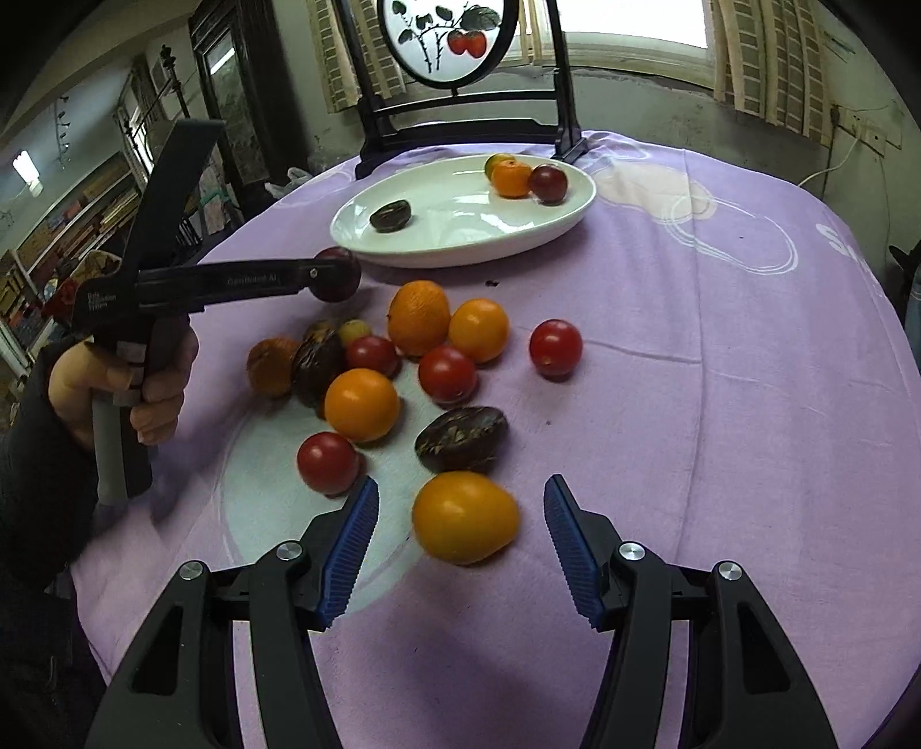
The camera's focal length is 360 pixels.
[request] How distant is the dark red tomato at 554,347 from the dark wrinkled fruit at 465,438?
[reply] Roughly 7.0 cm.
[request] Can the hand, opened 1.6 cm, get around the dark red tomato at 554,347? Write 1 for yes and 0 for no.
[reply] 0
